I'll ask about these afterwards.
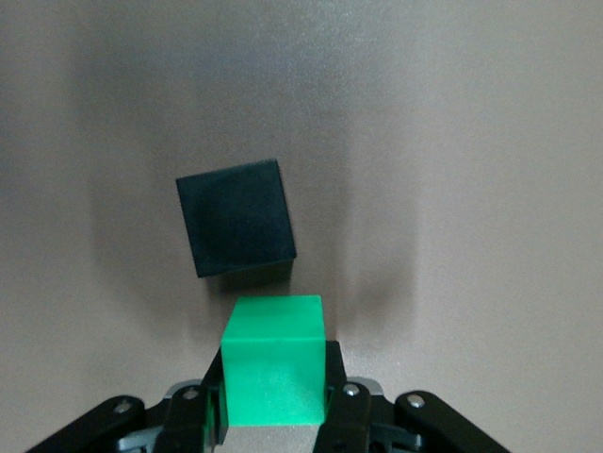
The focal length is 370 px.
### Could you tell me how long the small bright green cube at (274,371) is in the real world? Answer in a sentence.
The object referred to as the small bright green cube at (274,371) is roughly 0.048 m long.

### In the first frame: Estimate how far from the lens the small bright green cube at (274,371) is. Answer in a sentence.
Measured from the camera, the small bright green cube at (274,371) is 0.120 m away.

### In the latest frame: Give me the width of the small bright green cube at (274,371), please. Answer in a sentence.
The span of the small bright green cube at (274,371) from edge to edge is 0.034 m.

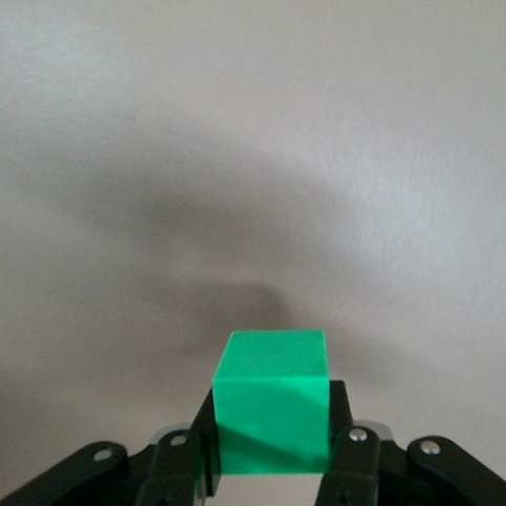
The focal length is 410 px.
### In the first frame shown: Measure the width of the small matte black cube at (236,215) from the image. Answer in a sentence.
The width of the small matte black cube at (236,215) is 0.035 m.

